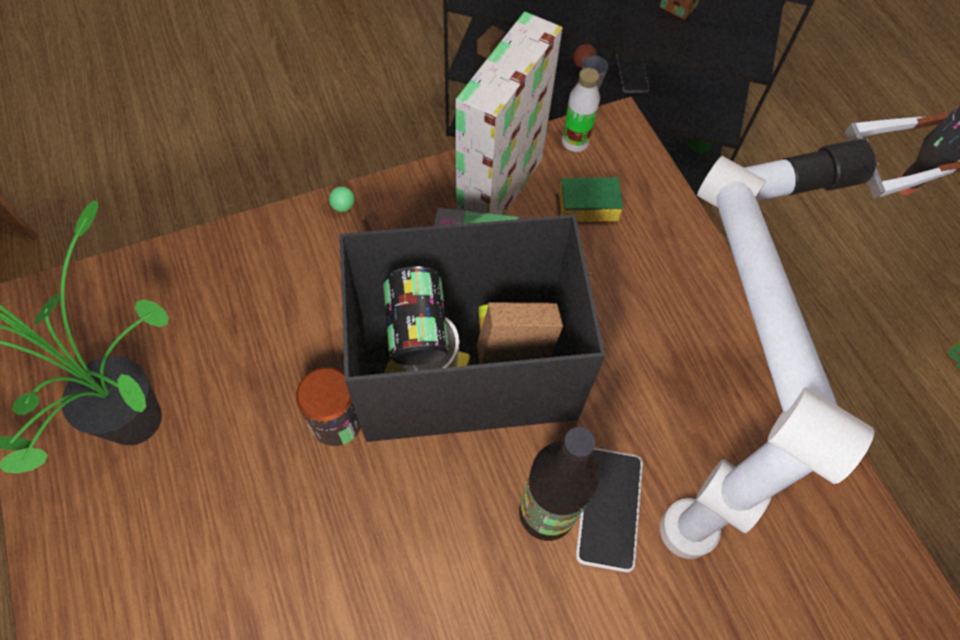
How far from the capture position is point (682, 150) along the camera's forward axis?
2339mm

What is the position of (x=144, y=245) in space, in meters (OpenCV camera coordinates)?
(-0.529, -0.117, 1.168)

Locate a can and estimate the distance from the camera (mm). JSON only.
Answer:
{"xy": [415, 316], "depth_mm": 899}

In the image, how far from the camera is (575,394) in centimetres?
96.0

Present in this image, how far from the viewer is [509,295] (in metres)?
1.111

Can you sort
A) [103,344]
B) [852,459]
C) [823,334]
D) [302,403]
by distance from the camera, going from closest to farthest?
[852,459] < [302,403] < [103,344] < [823,334]

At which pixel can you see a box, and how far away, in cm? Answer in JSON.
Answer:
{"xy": [518, 332], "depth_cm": 94.4}

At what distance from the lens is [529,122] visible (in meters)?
1.093

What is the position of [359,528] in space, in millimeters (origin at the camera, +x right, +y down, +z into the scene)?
(-159, 275, 976)

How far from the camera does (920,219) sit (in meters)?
2.257

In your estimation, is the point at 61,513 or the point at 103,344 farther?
the point at 103,344

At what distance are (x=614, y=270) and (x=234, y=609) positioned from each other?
2.372 ft

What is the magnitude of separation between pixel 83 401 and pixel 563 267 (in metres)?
0.654

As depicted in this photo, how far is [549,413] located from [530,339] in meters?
0.120

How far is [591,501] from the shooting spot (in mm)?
992

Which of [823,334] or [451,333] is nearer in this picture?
[451,333]

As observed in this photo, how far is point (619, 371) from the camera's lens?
109.0 cm

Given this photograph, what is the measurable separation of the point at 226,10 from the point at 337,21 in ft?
1.290

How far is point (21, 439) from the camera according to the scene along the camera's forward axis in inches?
33.30
